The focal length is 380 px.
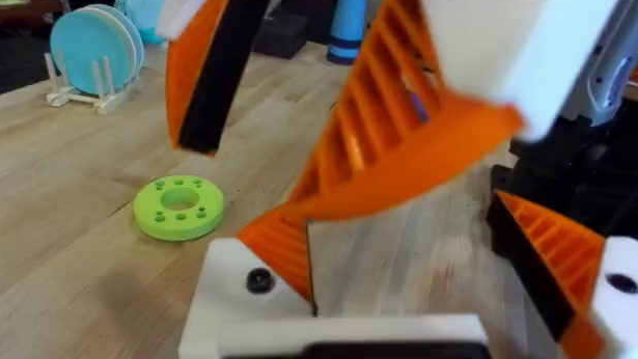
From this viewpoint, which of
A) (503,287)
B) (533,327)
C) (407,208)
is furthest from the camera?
(407,208)

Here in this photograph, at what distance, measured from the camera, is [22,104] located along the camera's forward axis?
53.5 centimetres

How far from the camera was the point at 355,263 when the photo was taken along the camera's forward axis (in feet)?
1.25

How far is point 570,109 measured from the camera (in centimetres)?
36.9

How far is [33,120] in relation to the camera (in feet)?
1.65

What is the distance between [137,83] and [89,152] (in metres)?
0.22

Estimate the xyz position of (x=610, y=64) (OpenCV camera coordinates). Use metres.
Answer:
(0.253, -0.099, 0.334)

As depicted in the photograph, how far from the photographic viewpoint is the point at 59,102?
0.54 metres

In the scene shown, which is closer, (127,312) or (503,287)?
(127,312)

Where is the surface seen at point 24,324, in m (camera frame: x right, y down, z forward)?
(-0.223, 0.109, 0.280)

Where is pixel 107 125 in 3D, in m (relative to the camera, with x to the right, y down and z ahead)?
(-0.295, -0.076, 0.522)

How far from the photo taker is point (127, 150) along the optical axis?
0.48 m

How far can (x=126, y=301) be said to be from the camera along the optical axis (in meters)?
0.31

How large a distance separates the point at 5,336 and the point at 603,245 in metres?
0.36

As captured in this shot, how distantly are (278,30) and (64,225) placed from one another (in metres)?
0.61

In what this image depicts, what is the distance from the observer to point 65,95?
550mm

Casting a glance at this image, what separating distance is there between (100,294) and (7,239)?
0.379 ft

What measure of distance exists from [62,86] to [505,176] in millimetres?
659

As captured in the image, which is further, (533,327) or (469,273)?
(469,273)

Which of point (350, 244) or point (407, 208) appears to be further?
point (407, 208)

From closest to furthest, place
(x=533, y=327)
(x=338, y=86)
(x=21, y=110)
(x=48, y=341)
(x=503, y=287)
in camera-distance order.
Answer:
1. (x=48, y=341)
2. (x=533, y=327)
3. (x=503, y=287)
4. (x=21, y=110)
5. (x=338, y=86)

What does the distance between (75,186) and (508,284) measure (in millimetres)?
475

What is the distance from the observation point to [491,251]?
42.7 centimetres
